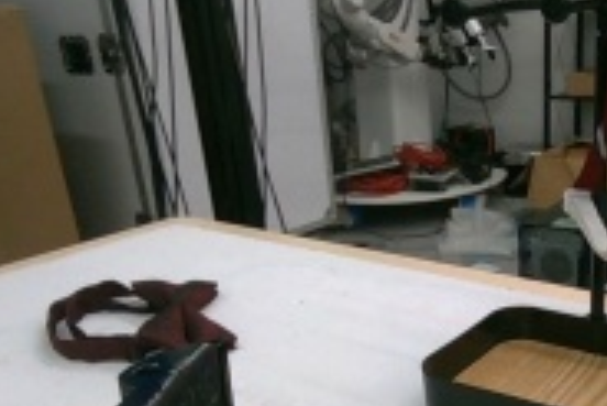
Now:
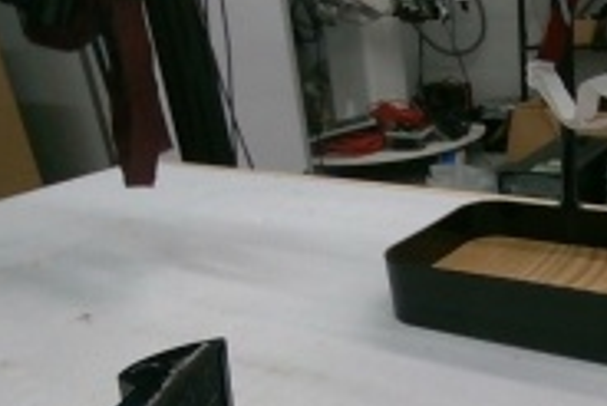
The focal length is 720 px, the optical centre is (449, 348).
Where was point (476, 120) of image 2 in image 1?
[498, 165]
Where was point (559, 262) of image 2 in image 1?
[585, 374]
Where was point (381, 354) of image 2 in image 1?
out of view
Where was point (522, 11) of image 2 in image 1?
[548, 61]
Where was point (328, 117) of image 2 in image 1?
[352, 156]
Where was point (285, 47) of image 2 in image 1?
[315, 89]
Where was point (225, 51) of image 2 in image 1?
[258, 91]
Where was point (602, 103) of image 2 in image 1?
out of view
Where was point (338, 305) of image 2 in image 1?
[373, 405]
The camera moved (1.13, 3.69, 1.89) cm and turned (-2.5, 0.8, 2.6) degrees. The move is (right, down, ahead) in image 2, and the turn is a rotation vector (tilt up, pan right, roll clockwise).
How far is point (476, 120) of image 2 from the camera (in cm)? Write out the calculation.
Match in image 1: (498, 165)
Lens distortion: small
With the camera's turn undone = (498, 165) rotated by (2.5, -0.8, -2.6) degrees = (479, 129)
Parallax in y = 129 − 120 = 9 px, too small to triangulate
Depth ≈ 315.5 cm
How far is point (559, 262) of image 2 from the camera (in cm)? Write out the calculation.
Match in image 1: (585, 374)
Lens distortion: small
With the camera's turn undone = (585, 374) rotated by (2.5, -0.8, -2.6) degrees = (575, 337)
Parallax in y = 337 − 262 = 75 px
Pixels from centre = 337 − 348 = -11 px
Depth = (focal length × move down − pixels from centre × move ahead) ÷ parallax = (720 × 3.69 − (-11) × 1.89) ÷ 75 = (2656.8 − (-20.79)) ÷ 75 = 2677.59 ÷ 75 = 35.7 cm
